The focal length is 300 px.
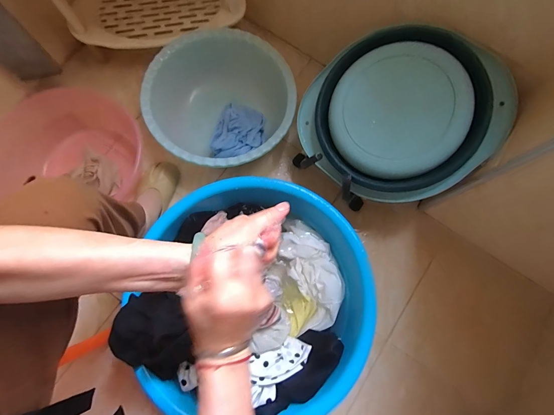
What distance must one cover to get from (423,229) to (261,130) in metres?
0.516

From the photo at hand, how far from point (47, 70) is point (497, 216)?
3.907ft

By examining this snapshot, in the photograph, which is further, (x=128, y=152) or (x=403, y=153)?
(x=128, y=152)

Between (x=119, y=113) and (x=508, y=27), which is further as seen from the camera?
(x=119, y=113)

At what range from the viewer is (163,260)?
0.299 metres

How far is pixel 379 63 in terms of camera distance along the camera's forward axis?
2.025 feet

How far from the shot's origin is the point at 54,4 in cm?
72.2

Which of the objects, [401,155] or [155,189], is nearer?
[401,155]

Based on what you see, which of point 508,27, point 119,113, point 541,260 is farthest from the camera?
point 119,113

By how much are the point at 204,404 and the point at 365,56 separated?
2.192 feet

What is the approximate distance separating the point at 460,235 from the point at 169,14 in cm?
100.0

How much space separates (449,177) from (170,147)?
2.016 feet

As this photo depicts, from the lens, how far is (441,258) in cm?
76.7

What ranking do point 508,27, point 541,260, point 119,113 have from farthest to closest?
point 119,113, point 541,260, point 508,27

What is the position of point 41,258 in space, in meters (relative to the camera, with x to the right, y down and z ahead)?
(-0.208, 0.046, 0.263)

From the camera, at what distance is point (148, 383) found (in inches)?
21.30

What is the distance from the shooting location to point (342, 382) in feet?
1.846

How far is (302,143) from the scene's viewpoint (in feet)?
2.367

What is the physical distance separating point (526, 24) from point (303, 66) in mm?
534

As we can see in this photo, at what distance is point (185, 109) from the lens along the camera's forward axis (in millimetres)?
844

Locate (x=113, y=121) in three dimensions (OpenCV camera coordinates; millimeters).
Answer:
(-445, -236, 811)

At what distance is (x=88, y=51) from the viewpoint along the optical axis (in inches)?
35.04

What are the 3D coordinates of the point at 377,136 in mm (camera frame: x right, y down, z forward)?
(211, -149, 626)
